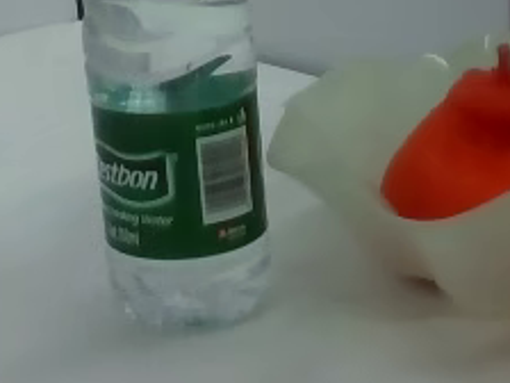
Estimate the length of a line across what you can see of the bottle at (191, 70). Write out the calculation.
True span ≈ 5.7 cm
Edge pixels: (90, 81), (256, 64)
Span in pixels = sqrt((256 - 90)^2 + (81 - 64)^2) = 167 px
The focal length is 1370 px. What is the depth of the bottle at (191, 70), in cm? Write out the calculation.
Depth = focal length * true span / span in pixels = 1370 * 5.7 / 167 = 46.8 cm
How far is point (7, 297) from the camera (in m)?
0.532
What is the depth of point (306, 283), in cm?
51.9
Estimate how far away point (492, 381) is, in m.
0.434
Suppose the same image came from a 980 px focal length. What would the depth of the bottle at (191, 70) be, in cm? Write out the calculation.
Depth = focal length * true span / span in pixels = 980 * 5.7 / 167 = 33.4 cm
